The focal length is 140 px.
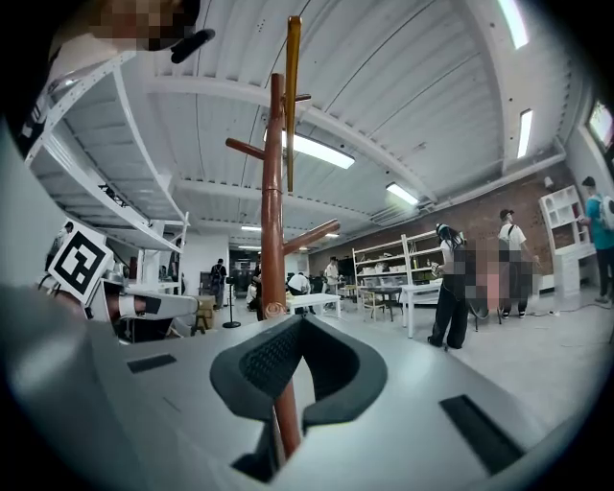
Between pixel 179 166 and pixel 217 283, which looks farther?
pixel 217 283

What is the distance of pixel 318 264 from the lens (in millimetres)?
5591

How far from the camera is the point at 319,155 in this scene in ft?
5.487

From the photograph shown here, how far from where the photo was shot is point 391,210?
12.584ft

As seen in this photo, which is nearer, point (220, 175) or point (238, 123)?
point (238, 123)

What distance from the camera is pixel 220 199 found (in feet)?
10.271

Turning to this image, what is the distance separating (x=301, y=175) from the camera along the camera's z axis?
263.6 cm

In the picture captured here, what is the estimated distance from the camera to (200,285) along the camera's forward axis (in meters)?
4.261

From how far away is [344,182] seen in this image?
287.3cm

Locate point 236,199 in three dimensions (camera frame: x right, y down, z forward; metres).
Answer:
(-1.671, -1.043, 3.208)

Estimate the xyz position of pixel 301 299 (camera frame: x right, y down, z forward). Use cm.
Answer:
(-6.8, 85.2, 210.4)

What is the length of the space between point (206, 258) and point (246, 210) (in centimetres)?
248.9

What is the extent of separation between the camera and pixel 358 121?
1499 millimetres

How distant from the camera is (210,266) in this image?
454.8cm

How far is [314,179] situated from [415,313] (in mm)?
3802

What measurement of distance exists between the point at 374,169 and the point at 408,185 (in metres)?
1.136

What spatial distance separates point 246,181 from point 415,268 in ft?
15.174

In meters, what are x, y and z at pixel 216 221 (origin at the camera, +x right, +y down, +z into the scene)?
(-2.902, -0.722, 4.225)

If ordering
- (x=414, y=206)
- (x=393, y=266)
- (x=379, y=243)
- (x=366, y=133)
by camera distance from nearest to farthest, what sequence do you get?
(x=366, y=133) → (x=414, y=206) → (x=393, y=266) → (x=379, y=243)

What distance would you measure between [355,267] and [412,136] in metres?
4.358

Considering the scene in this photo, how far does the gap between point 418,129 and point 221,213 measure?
477.0 centimetres

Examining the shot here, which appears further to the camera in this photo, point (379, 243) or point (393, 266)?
point (379, 243)

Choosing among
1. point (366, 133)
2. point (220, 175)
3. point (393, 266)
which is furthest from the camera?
point (393, 266)
